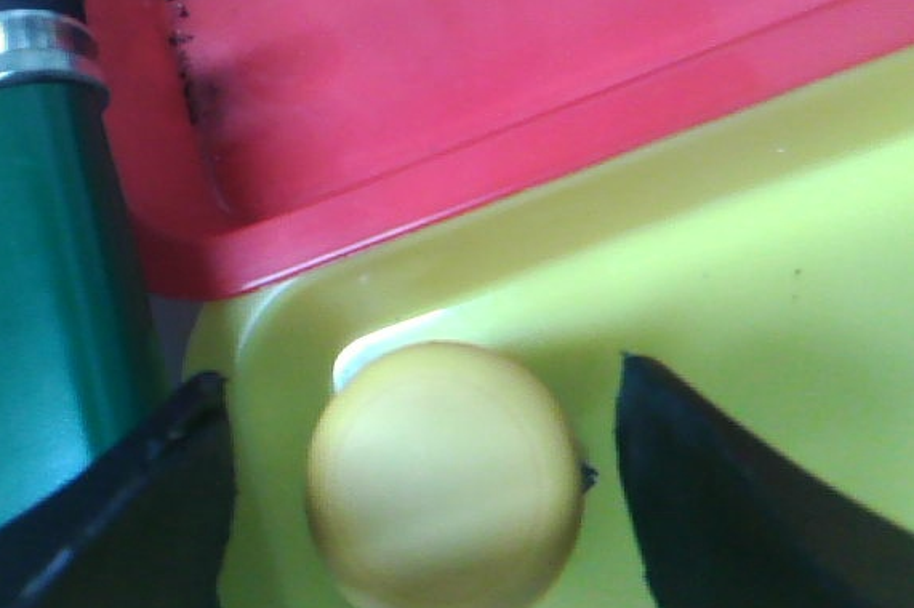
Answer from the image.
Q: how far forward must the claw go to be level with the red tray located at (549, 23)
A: 11.3cm or so.
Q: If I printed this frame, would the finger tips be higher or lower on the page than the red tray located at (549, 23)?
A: In the frame, the finger tips appear lower than the red tray located at (549, 23).
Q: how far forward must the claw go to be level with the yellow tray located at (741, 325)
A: 6.2cm or so.
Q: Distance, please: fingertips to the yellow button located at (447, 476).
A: Roughly 1.0cm.
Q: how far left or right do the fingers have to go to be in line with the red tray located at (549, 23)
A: My estimate is 3.1cm right.
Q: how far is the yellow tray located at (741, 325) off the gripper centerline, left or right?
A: 7.0cm right, approximately.
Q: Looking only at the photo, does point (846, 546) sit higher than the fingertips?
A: No.
